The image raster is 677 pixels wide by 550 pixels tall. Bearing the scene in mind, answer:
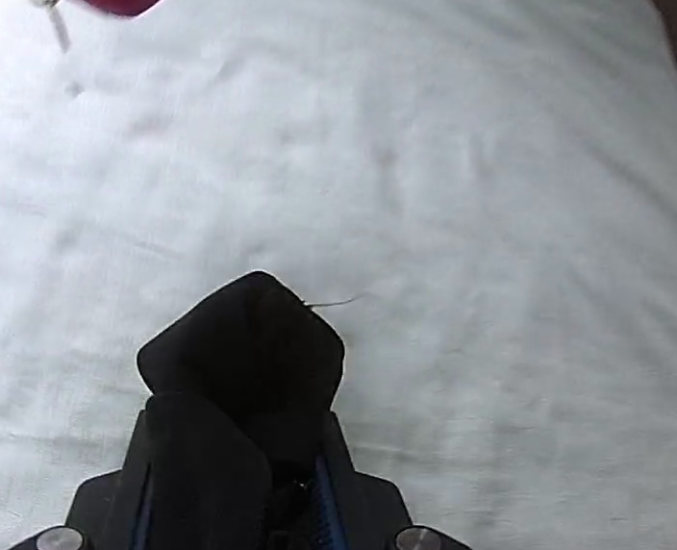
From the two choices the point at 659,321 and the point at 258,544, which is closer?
the point at 258,544

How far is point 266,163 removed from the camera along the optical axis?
0.907ft

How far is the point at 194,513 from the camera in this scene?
0.278ft

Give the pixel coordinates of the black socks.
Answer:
(247, 452)

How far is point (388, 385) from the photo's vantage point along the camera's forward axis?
237 millimetres

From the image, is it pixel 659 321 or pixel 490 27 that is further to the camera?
pixel 490 27

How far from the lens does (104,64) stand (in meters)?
0.29

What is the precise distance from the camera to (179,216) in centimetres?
25.8

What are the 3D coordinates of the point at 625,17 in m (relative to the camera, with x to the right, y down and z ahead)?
(0.223, -0.189, 0.379)

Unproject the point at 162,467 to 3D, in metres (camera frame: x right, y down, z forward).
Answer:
(-0.027, 0.031, 0.088)

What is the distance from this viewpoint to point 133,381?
0.22 m

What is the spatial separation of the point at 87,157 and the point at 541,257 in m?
0.23

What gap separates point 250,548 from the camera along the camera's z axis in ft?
0.27

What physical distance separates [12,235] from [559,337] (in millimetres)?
255

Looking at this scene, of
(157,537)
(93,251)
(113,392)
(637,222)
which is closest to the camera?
(157,537)

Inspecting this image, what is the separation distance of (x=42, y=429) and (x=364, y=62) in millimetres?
246

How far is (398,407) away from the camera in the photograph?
23.4 centimetres

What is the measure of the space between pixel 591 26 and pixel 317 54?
0.675 ft
